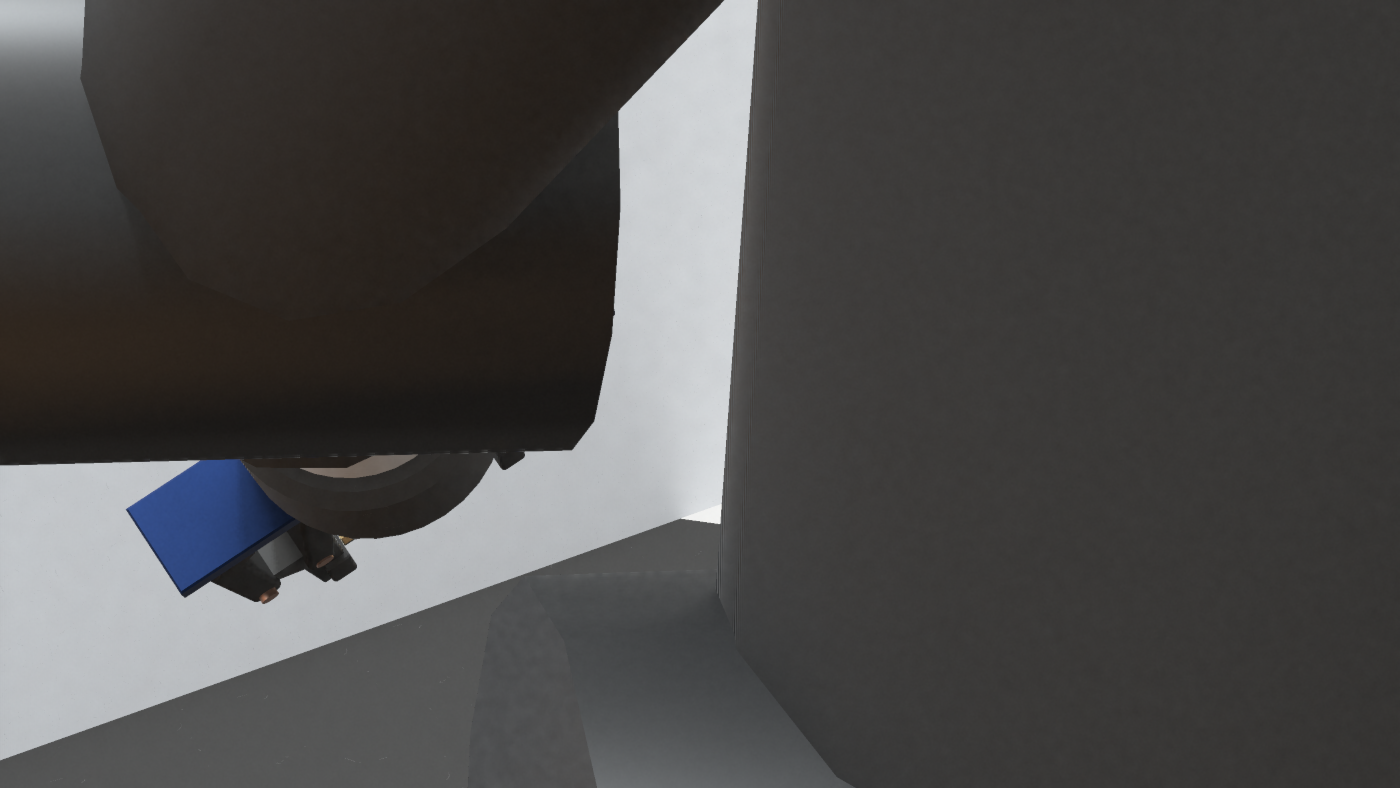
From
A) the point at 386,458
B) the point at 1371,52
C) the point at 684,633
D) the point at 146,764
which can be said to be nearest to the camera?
the point at 1371,52

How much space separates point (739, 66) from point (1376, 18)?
4850 mm

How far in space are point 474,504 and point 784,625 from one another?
14.159ft

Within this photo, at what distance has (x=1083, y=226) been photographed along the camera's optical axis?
22.2cm

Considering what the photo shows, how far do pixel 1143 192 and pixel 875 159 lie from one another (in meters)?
0.022

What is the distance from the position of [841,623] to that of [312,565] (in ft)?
1.555

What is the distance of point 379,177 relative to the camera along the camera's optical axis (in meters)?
0.397

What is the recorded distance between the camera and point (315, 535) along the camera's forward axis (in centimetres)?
68.2

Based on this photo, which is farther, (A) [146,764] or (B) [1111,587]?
(A) [146,764]

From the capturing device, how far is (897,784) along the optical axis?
0.246m

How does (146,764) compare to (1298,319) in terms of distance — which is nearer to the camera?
(1298,319)

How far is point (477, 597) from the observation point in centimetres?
454.9

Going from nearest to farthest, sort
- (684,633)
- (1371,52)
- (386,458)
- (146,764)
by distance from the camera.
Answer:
(1371,52) → (684,633) → (386,458) → (146,764)

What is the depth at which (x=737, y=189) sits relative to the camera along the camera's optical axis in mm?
5081

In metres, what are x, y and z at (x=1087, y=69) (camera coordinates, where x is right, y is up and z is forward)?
(0.028, 0.023, 0.218)

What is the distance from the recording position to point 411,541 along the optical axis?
442.9cm

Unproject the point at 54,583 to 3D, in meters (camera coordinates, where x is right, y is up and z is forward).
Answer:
(-0.800, -0.235, 3.806)

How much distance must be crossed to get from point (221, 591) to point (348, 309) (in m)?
3.690

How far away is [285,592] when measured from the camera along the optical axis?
4.197 metres

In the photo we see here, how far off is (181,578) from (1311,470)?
0.451m

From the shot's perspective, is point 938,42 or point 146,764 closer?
point 938,42

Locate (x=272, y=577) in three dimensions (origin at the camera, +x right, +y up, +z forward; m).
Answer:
(-0.098, -0.042, 0.702)

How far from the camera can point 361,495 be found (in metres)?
0.616
